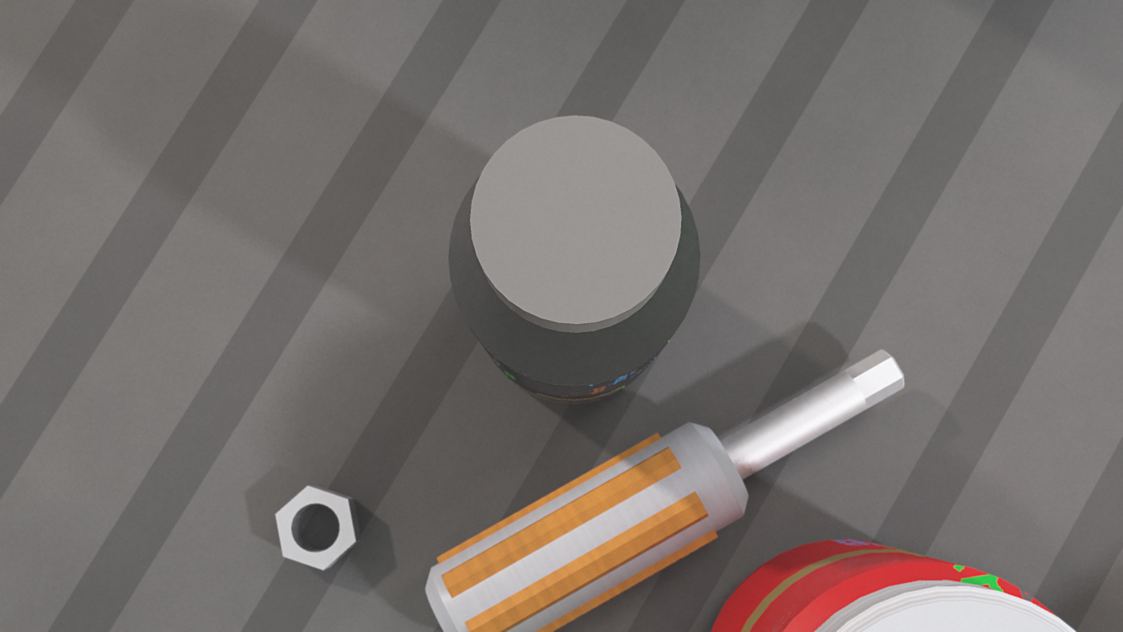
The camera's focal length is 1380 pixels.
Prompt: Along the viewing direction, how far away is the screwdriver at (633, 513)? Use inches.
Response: approximately 11.2 inches

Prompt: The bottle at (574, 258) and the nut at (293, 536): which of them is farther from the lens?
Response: the nut

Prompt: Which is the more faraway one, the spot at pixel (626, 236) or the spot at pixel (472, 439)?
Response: the spot at pixel (472, 439)

